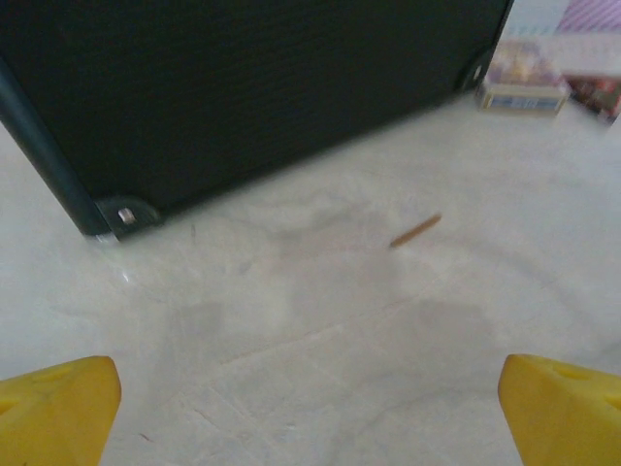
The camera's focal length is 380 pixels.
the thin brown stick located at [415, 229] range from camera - 221 mm
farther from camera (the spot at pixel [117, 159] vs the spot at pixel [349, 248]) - the spot at pixel [349, 248]
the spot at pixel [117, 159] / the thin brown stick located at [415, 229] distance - 160 mm
